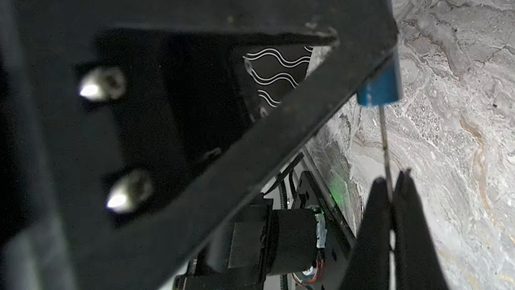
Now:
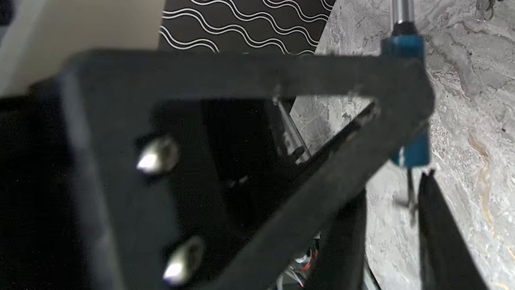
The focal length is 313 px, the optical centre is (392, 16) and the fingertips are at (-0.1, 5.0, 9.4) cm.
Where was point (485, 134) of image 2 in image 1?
[476, 113]
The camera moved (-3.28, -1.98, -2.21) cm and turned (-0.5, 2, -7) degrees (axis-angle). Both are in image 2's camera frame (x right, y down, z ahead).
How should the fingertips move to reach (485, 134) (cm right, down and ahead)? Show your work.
Match in image 1: (476, 113)
Lens distortion: small
Corrected for the turn = (476, 113) rotated by (0.5, -2, 7) degrees = (452, 118)
Parallax in x = 452 - 485 = -33 px
Pixels from centre = 452 - 392 = 60 px
Depth = (focal length * move right - pixels from centre * move ahead) / parallax = (313 * (-3.28) - 60 * (-2.21)) / (-33) = (-1026.64 - (-132.6)) / (-33) = -894.04 / (-33) = 27.1 cm
Right of the camera ~ 8.1 cm
Down from the camera ~ 9.6 cm
From the fingertips = (right, down, depth) - fingertips = (8.1, 9.6, 27.1) - (-0.1, 5.0, 9.4) = (8.2, 4.6, 17.7) cm
Between the fingers? no
